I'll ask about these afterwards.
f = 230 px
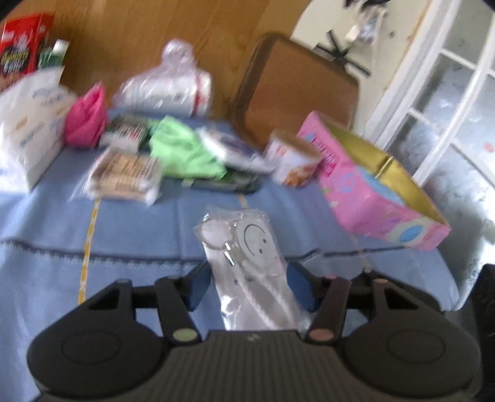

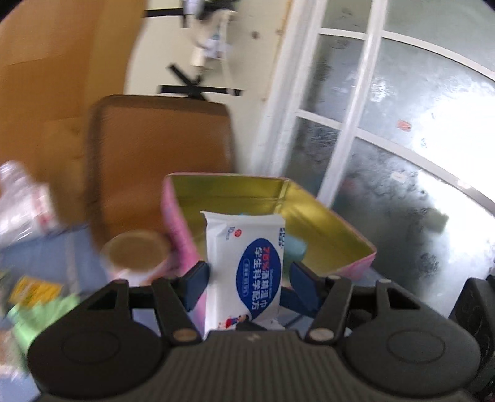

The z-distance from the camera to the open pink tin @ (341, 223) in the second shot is 427 millimeters.
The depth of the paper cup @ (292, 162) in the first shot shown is 300 millimeters.
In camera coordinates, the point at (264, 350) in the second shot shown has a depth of 53 millimeters.
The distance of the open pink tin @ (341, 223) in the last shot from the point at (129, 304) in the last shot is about 416 millimeters.
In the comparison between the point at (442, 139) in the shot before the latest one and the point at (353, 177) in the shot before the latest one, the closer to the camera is the point at (353, 177) in the shot before the latest one.
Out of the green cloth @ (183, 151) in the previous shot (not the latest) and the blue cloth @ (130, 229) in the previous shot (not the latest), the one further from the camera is the green cloth.
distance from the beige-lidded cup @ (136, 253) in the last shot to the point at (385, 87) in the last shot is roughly 575 millimeters
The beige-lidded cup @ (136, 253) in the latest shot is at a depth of 252 millimeters.
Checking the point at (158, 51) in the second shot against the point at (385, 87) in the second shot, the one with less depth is the point at (158, 51) in the second shot.
